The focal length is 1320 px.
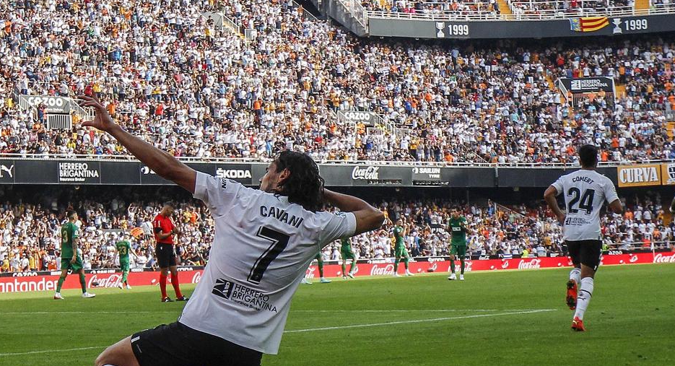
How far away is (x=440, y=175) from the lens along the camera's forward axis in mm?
61497

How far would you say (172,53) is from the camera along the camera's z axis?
186 feet

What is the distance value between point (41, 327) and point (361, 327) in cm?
562

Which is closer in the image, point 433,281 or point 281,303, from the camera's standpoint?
point 281,303

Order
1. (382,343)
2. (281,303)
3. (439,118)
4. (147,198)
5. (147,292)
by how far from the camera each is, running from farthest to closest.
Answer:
(439,118) → (147,198) → (147,292) → (382,343) → (281,303)

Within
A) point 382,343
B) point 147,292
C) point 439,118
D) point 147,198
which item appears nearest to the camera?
point 382,343

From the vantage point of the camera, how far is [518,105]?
219 ft

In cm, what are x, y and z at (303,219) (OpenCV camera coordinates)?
(-20, 22, 781)

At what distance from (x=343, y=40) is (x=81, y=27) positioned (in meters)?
15.4

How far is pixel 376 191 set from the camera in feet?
207

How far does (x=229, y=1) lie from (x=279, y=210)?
55.9m

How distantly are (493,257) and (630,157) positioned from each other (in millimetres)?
8559

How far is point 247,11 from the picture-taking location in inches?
2482

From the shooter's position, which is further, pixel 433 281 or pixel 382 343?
pixel 433 281

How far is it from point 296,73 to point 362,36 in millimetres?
5972

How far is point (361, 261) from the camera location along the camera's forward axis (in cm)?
5401

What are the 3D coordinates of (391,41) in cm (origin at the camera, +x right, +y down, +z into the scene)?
(269, -710, 6675)

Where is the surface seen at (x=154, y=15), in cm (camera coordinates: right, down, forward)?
(-805, -740, 5783)

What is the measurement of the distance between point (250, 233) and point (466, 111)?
58.7 m

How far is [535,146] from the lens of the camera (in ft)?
212

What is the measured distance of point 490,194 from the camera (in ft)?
215

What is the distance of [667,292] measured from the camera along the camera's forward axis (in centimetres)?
2828

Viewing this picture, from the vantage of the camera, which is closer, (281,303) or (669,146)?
(281,303)
